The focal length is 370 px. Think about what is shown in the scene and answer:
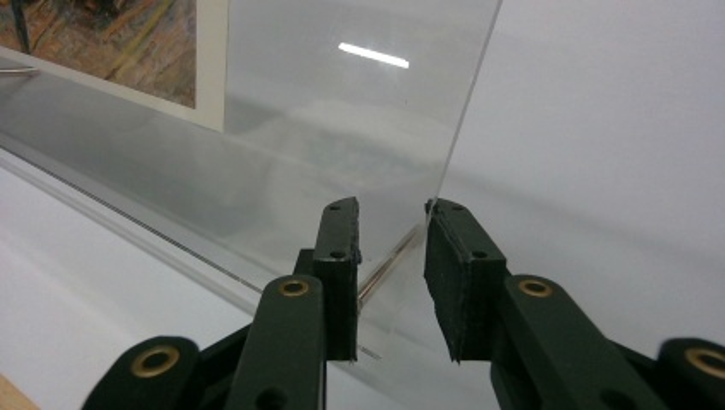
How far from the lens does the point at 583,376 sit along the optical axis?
0.050 m

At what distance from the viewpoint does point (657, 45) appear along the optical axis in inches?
9.37

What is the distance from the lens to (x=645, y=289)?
0.493 ft

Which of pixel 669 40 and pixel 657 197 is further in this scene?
pixel 669 40

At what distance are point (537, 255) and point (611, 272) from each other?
0.030 m

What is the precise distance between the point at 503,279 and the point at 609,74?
216 millimetres

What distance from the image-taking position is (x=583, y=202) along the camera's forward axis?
0.175 m

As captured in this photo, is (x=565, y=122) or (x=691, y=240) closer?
(x=691, y=240)

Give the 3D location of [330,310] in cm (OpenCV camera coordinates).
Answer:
(-0.7, 2.3, 7.9)

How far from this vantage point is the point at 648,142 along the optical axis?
19.3cm

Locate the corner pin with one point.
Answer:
(383, 267)

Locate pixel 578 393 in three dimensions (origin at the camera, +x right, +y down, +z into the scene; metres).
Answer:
(0.028, 0.024, 0.047)

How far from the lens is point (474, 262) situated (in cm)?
7.5

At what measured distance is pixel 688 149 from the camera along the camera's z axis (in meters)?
0.188

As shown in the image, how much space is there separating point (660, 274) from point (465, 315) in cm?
12.7

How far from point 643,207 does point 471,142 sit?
8.5cm

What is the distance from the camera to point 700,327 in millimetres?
141
